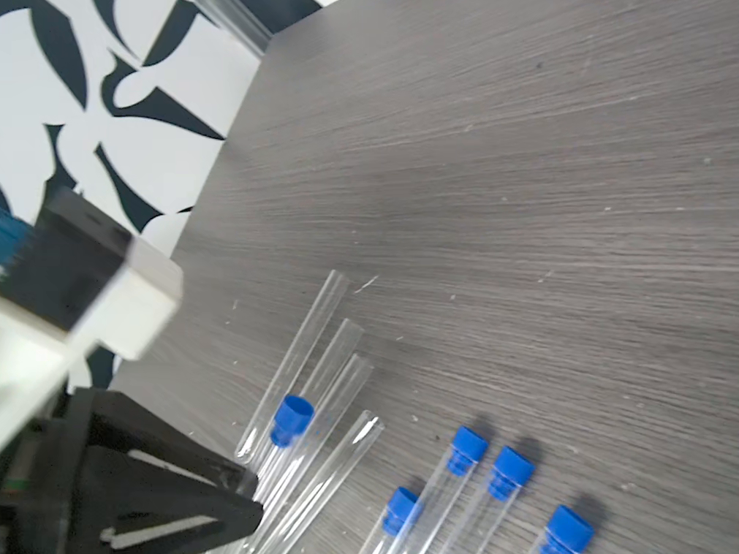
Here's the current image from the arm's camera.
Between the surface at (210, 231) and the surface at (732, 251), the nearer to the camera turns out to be the surface at (732, 251).
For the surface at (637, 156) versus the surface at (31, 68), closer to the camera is the surface at (637, 156).
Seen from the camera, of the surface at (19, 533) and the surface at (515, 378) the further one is the surface at (515, 378).
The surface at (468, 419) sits 10 in from the camera.
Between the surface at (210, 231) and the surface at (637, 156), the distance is 22 in.
